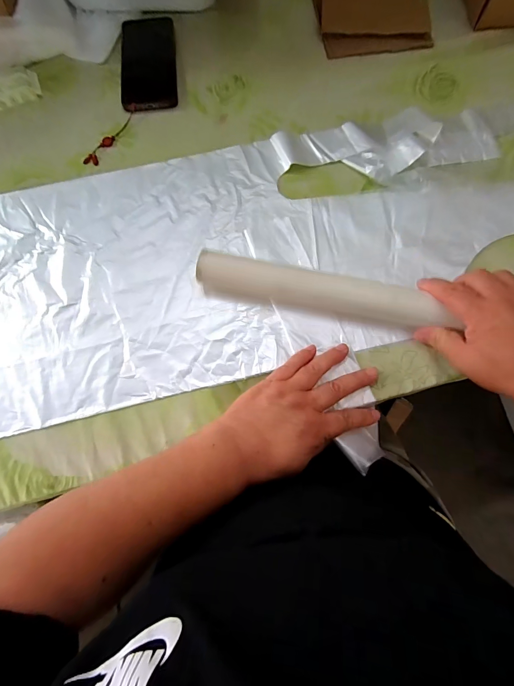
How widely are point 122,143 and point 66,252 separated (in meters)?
0.172

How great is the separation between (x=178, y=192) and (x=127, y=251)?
101 mm

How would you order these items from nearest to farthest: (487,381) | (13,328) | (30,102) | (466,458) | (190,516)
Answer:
(190,516) → (487,381) → (13,328) → (30,102) → (466,458)

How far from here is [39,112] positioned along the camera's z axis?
1.535 feet

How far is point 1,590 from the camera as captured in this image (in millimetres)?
224

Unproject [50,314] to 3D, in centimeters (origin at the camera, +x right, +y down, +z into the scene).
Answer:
(-24.9, -3.5, 40.4)

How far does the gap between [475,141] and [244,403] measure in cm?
45.0

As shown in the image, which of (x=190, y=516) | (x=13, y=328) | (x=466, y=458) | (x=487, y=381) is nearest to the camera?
(x=190, y=516)

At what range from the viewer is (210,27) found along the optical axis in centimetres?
50.3

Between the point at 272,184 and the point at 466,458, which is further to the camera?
the point at 466,458

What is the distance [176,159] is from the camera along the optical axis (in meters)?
0.445

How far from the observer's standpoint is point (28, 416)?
37.8 centimetres

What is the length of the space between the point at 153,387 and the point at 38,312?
172 millimetres

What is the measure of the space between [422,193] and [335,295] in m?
0.188

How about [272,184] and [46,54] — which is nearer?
[272,184]

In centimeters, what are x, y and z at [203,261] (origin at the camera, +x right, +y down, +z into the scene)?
(-5.9, -9.0, 37.1)

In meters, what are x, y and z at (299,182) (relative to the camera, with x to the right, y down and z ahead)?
(0.055, -0.207, 0.435)

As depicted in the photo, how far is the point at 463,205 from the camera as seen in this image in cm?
41.3

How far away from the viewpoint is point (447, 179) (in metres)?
0.419

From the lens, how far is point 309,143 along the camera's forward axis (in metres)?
0.446

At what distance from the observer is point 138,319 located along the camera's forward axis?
397mm

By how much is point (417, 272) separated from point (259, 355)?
0.212 m

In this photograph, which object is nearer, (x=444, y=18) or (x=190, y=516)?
(x=190, y=516)
